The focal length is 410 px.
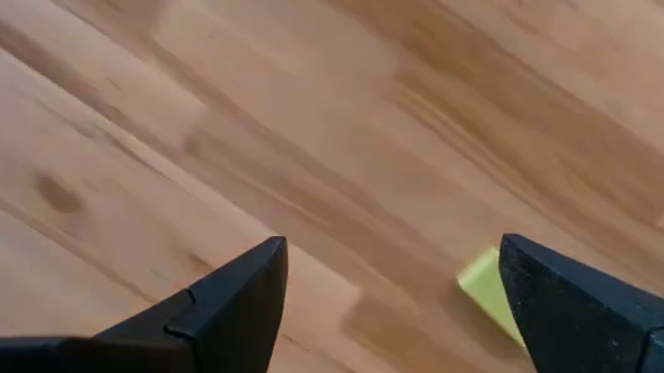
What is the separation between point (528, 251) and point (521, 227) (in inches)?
6.70

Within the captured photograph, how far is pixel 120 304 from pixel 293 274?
0.13m

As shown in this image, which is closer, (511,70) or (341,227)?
(511,70)

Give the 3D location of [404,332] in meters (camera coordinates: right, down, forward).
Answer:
(0.048, 0.096, 0.266)

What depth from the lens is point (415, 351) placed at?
0.875ft

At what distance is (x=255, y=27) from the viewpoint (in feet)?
0.82

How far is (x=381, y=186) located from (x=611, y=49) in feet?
0.50

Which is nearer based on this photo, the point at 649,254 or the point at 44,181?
the point at 649,254

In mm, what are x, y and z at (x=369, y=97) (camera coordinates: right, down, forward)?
(23, -54, 247)

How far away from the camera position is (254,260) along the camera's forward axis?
8.9cm

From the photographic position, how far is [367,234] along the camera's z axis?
260 mm

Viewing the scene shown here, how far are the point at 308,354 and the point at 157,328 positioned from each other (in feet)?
0.78

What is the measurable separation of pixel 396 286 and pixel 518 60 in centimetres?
15.7

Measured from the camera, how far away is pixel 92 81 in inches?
10.68

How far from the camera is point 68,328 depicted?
304 mm

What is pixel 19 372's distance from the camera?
38 millimetres

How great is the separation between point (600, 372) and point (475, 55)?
20.3 centimetres

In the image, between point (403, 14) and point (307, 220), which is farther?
point (307, 220)

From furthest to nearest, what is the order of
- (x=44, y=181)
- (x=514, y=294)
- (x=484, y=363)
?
(x=44, y=181)
(x=484, y=363)
(x=514, y=294)

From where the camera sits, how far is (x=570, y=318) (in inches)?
2.89

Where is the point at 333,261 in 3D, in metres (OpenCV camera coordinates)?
(0.002, 0.049, 0.267)

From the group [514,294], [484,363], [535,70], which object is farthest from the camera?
[484,363]

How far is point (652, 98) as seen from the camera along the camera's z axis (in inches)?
8.62
